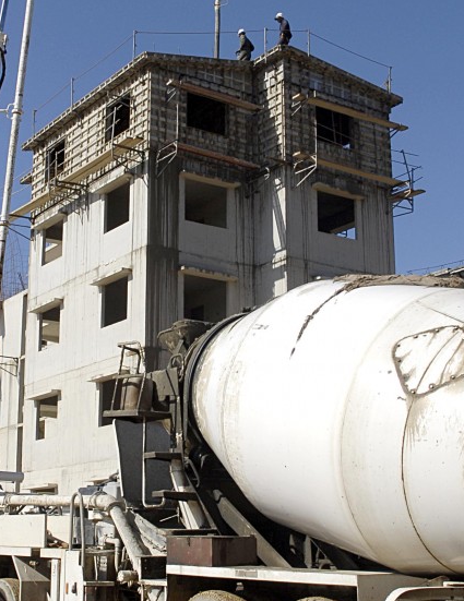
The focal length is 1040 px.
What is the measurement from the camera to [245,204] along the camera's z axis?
36769 millimetres

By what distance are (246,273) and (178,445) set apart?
24.6 meters

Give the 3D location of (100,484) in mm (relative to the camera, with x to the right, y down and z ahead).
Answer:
(-1703, 2386, 13720)

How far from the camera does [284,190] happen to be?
116ft

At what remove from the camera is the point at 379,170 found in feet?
125

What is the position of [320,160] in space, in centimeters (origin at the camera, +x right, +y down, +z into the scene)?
(302, -477, 3537)

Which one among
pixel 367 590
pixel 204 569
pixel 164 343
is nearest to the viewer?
pixel 367 590

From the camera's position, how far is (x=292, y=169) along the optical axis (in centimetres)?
3565

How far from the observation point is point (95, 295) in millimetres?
36476

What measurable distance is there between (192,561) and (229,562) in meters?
0.38

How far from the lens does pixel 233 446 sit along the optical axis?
34.5ft

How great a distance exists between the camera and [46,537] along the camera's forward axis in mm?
12956

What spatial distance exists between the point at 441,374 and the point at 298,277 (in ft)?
88.0

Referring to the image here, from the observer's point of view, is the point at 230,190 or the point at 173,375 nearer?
the point at 173,375

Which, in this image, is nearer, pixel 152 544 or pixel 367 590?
pixel 367 590

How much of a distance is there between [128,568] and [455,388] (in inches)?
208

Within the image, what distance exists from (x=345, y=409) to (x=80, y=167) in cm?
2965

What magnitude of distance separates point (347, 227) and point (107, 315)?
1029cm

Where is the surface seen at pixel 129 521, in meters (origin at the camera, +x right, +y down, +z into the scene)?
(-1.17, 2.51, 12.06)

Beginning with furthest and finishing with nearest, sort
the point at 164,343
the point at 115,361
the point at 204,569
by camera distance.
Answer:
the point at 115,361 → the point at 164,343 → the point at 204,569

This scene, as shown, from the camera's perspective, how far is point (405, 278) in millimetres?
9859

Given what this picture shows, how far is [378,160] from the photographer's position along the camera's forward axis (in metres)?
38.2

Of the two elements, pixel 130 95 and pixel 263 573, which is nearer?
pixel 263 573
